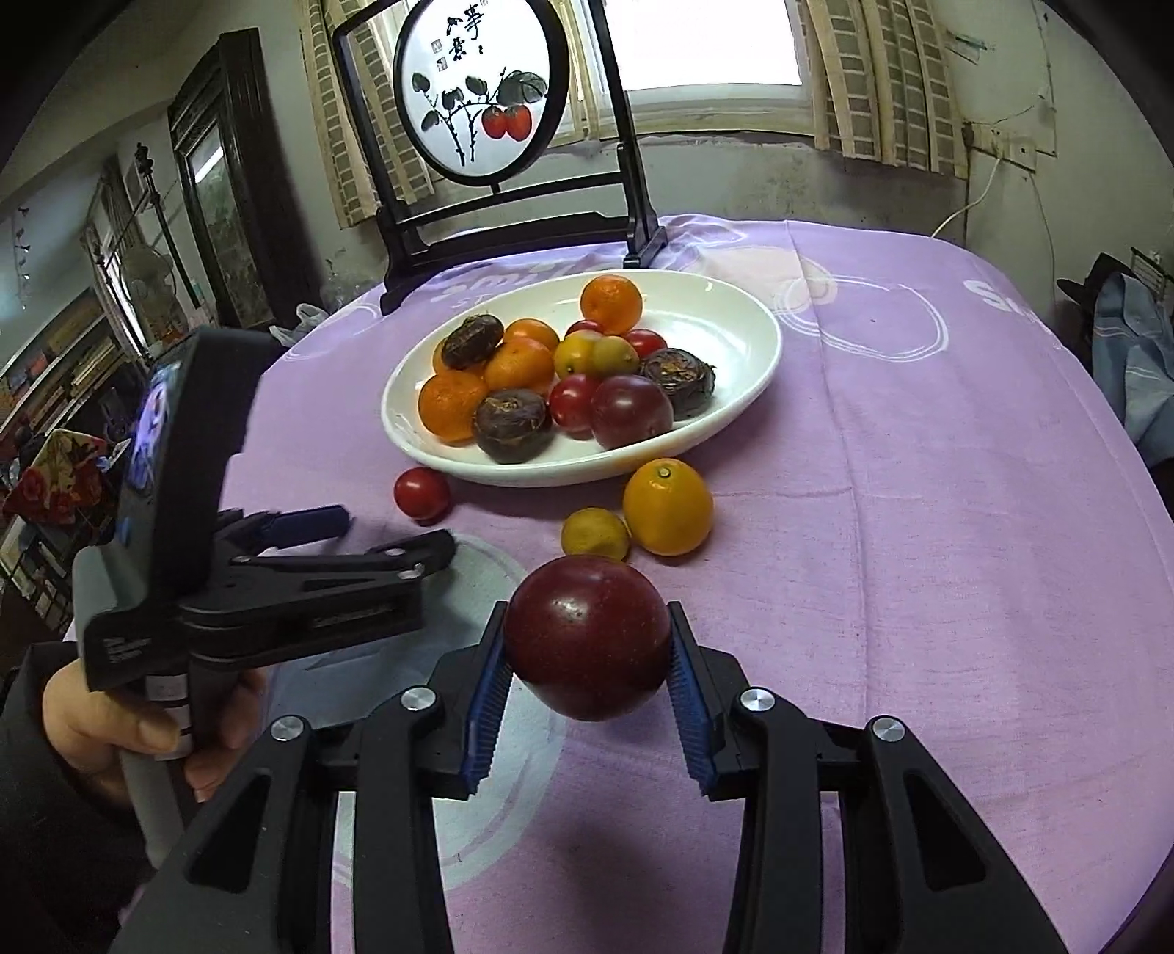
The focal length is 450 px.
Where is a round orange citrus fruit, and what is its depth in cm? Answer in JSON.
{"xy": [609, 299], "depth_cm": 29.5}
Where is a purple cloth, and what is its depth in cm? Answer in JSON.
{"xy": [943, 538], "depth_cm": 15.6}
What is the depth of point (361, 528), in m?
0.239
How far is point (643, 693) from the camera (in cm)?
9.9
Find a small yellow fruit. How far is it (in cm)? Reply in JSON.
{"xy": [593, 531], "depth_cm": 17.7}
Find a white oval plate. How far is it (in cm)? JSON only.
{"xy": [703, 316], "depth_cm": 30.3}
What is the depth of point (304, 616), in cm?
11.4
